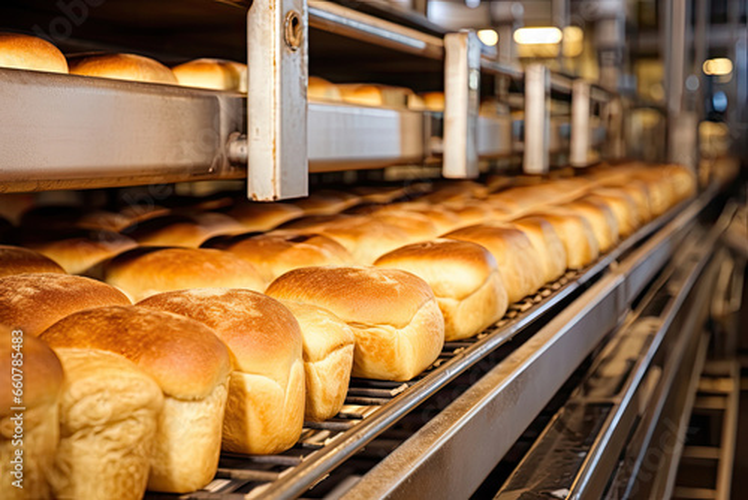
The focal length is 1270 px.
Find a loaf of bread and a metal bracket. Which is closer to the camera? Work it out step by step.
Loaf of bread: at (175, 376), depth ~ 98.5 cm
Metal bracket: at (461, 104), depth ~ 168.6 cm
Comparison: 98.5 < 168.6
Closer: loaf of bread
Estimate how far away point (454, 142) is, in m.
1.692
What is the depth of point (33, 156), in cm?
96.2
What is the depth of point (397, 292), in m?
1.268
